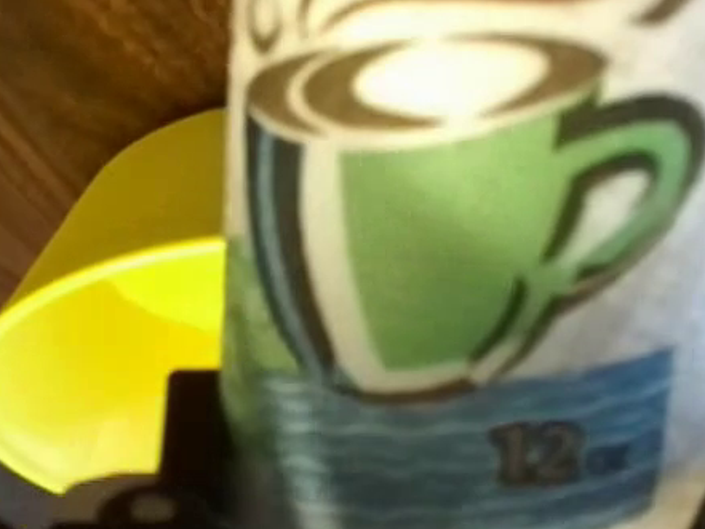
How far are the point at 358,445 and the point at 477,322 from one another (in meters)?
0.020

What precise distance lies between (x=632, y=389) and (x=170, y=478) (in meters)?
0.051

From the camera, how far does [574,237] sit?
11.5 centimetres

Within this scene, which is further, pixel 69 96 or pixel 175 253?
pixel 69 96

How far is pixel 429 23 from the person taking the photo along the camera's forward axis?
4.14 inches

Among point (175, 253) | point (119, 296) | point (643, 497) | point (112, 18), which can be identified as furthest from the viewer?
point (119, 296)

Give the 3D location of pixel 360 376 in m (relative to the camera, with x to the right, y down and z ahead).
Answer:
(0.001, 0.012, 0.125)

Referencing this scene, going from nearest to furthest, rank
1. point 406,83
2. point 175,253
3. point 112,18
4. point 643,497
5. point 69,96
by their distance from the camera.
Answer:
point 406,83
point 643,497
point 175,253
point 112,18
point 69,96

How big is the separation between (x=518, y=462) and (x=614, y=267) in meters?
0.026

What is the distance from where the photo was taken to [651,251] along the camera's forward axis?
117 millimetres

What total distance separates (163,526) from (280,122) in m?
0.042

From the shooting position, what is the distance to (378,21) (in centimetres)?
10.6

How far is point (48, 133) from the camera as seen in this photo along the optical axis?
312mm

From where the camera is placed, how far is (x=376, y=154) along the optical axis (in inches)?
4.43

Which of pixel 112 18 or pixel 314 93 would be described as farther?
pixel 112 18

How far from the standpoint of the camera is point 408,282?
118 millimetres

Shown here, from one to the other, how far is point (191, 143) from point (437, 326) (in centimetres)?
17.8

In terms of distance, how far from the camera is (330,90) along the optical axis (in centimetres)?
11.2

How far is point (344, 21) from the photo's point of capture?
0.108 metres

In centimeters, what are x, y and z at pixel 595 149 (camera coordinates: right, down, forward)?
(2.2, -1.0, 11.0)

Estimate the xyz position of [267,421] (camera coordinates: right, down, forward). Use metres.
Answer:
(-0.010, 0.018, 0.134)

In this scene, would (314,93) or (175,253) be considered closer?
(314,93)

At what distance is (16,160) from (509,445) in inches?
8.94
